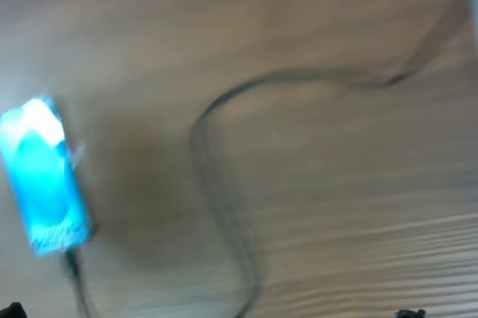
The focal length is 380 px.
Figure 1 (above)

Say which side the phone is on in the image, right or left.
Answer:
Left.
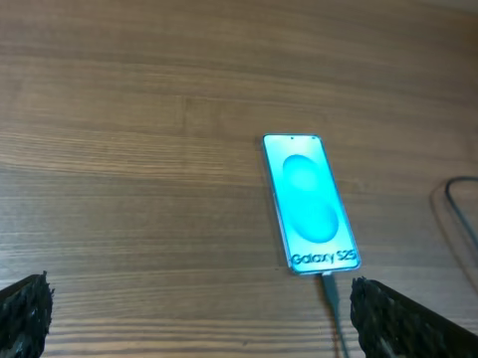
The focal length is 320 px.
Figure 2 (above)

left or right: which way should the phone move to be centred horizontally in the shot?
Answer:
Left.
